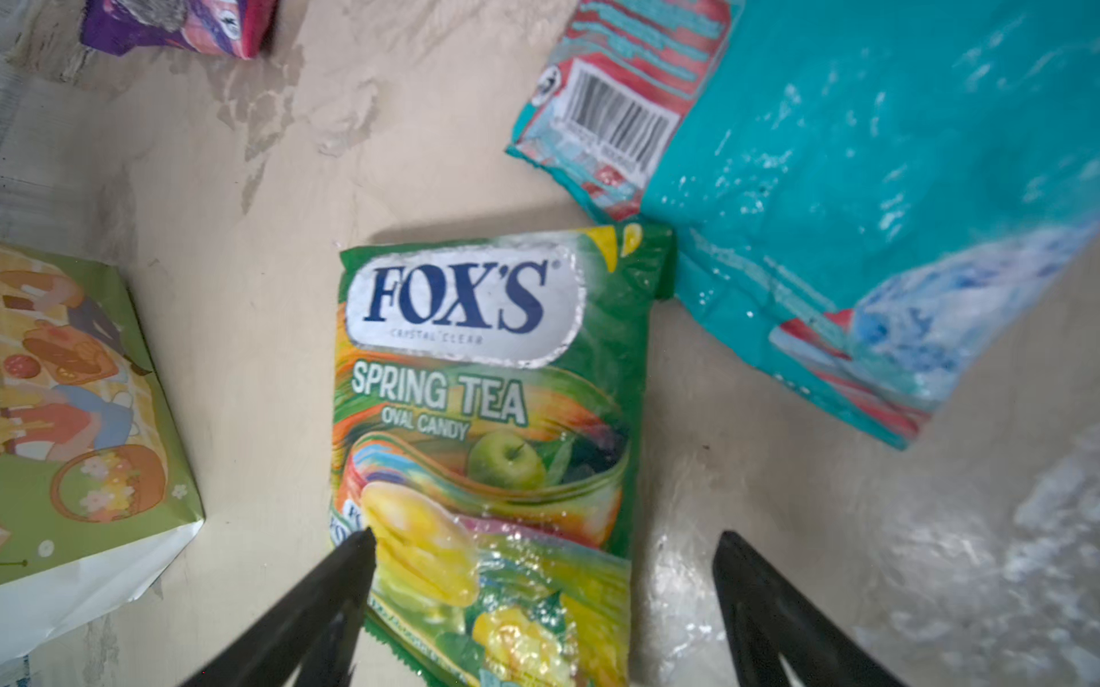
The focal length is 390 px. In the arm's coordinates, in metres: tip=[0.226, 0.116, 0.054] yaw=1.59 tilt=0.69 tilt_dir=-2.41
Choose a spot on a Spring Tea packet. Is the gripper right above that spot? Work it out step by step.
Spring Tea packet: at (490, 337)
Spot straight below the gripper: (556, 543)
Error right in the picture ≈ -0.021 m
Error up in the picture ≈ 0.051 m
Picture right, in the arm's axes = (cos(yaw), sin(yaw)) = (cos(1.59), sin(1.59)) = (-0.019, 1.000)
Picture up, in the arm's axes = (-sin(yaw), cos(yaw)) = (-1.000, -0.019)
Move = error right · picture right + error up · picture up = -0.021 · (-0.019, 1.000) + 0.051 · (-1.000, -0.019) = (-0.051, -0.022) m
New position = tip + move = (0.226, 0.116) + (-0.051, -0.022) = (0.175, 0.094) m
Distance to move = √((-0.051)² + (-0.022)²) = 0.056 m
Lined up (within 0.02 m)? 0.056 ≥ 0.02, so no
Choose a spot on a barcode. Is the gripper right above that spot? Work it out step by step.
Barcode: at (624, 125)
Spot straight below the gripper: (556, 543)
Error right in the picture ≈ 0.017 m
Error up in the picture ≈ 0.104 m
Picture right, in the arm's axes = (cos(yaw), sin(yaw)) = (cos(1.59), sin(1.59)) = (-0.019, 1.000)
Picture up, in the arm's axes = (-sin(yaw), cos(yaw)) = (-1.000, -0.019)
Move = error right · picture right + error up · picture up = 0.017 · (-0.019, 1.000) + 0.104 · (-1.000, -0.019) = (-0.104, 0.015) m
New position = tip + move = (0.226, 0.116) + (-0.104, 0.015) = (0.122, 0.131) m
Distance to move = √((-0.104)² + 0.015²) = 0.105 m
Lined up (within 0.02 m)? 0.105 ≥ 0.02, so no
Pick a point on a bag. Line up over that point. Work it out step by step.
Bag: at (101, 509)
Spot straight below the gripper: (556, 543)
Error right in the picture ≈ -0.275 m
Error up in the picture ≈ -0.034 m, after correcting for the viewing angle (in raw pixels, the point is above the landing spot)
Picture right, in the arm's axes = (cos(yaw), sin(yaw)) = (cos(1.59), sin(1.59)) = (-0.019, 1.000)
Picture up, in the arm's axes = (-sin(yaw), cos(yaw)) = (-1.000, -0.019)
Move = error right · picture right + error up · picture up = -0.275 · (-0.019, 1.000) + (-0.034) · (-1.000, -0.019) = (0.039, -0.274) m
New position = tip + move = (0.226, 0.116) + (0.039, -0.274) = (0.265, -0.158) m
Distance to move = √(0.039² + (-0.274)²) = 0.277 m
Already lined up (within 0.02 m)? 0.277 ≥ 0.02, so no
